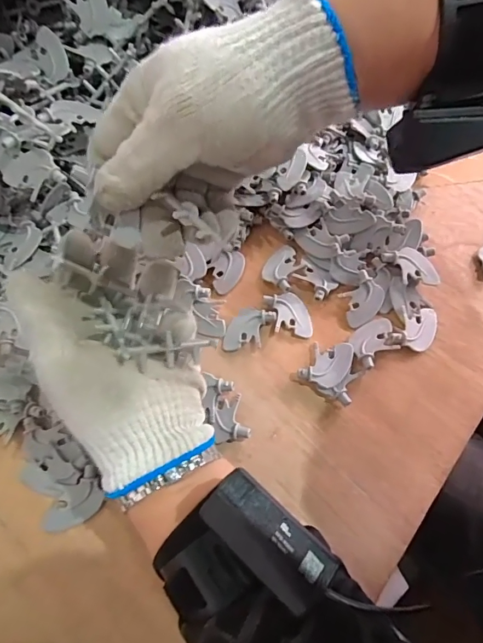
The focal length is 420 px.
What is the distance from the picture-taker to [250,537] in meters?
0.202

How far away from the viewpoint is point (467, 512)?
35.5 centimetres

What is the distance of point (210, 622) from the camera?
0.210 metres

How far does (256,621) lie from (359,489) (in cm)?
12.6

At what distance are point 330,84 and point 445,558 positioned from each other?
36.2 centimetres

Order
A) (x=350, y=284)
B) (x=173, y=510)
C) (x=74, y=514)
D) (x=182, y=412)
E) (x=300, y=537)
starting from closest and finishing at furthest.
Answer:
(x=300, y=537) < (x=173, y=510) < (x=182, y=412) < (x=74, y=514) < (x=350, y=284)

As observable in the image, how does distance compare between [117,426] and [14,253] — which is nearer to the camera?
[117,426]

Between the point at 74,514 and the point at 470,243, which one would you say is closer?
the point at 74,514

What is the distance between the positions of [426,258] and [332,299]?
0.093m

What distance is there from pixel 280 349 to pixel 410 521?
0.156 meters

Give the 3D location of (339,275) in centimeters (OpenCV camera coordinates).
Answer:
(8.5, -4.0, 36.7)

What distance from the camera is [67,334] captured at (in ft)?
0.816

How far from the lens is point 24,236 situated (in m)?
0.373

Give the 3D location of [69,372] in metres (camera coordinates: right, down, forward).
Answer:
(-0.097, 0.029, 0.239)

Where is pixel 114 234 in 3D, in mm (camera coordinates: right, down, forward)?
(-73, -50, 246)

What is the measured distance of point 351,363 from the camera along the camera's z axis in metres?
0.336

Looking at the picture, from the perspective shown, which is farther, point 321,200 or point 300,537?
point 321,200

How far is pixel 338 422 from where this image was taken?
1.056ft

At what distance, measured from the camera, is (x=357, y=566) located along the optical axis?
28.0 cm

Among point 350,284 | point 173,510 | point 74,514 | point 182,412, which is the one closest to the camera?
point 173,510

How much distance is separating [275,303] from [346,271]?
2.78 inches

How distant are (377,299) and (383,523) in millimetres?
175

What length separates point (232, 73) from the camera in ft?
0.639
